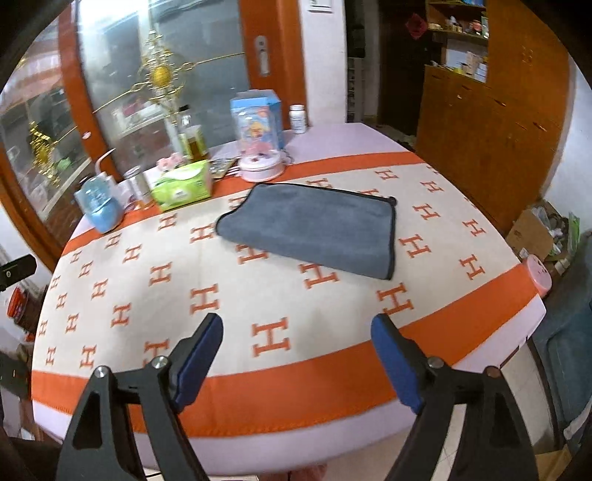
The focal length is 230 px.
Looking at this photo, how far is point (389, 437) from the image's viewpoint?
0.17 metres

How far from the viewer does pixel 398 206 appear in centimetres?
41.5

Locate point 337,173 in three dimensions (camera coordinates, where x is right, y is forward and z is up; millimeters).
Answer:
(97, 506, 191)

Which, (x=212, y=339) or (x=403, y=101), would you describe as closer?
(x=212, y=339)

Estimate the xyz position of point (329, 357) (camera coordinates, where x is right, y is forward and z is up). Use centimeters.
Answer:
(3.9, 24.8, -12.2)

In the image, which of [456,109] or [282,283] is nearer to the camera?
[282,283]

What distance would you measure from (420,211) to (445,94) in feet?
6.19

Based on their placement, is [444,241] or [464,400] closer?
[464,400]

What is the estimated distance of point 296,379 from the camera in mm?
234

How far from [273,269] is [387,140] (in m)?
0.61

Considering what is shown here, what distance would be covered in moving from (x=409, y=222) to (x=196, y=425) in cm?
46.4

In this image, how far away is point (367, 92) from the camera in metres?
2.53

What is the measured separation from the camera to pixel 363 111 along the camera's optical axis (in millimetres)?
2748

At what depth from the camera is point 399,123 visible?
2490 millimetres

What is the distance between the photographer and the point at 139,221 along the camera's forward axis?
0.46m

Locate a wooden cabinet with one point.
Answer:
[492,111]

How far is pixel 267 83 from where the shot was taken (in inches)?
24.35

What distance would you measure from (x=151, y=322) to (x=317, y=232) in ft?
1.00
